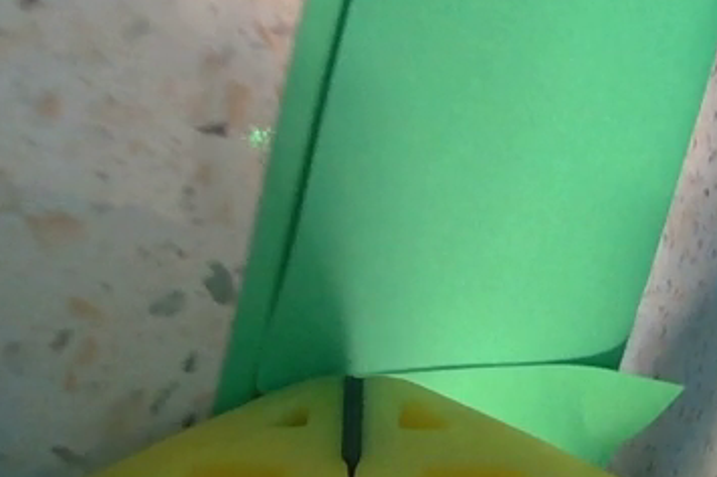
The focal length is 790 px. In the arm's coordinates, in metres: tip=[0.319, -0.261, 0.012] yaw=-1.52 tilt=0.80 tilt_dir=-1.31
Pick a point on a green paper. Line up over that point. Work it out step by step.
Green paper: pixel (582, 409)
Going straight down, the gripper lands at: (336, 407)
Gap right in the image: about 0.058 m
Gap up in the image: about -0.030 m
Image right, in the arm's axes = (cos(yaw), sin(yaw)) = (cos(-1.52), sin(-1.52)) = (0.051, -0.999)
Image up, in the arm's axes = (-sin(yaw), cos(yaw)) = (0.999, 0.051)
Move = gap right * image right + gap up * image up = 0.058 * (0.051, -0.999) + (-0.030) * (0.999, 0.051) = (-0.027, -0.059) m
Goal = tip + move = (0.319, -0.261) + (-0.027, -0.059) = (0.292, -0.320) m
Length of the move = sqrt((-0.027)^2 + (-0.059)^2) = 0.065 m
Lined up to begin with (within 0.02 m)? 0.065 >= 0.02, so no
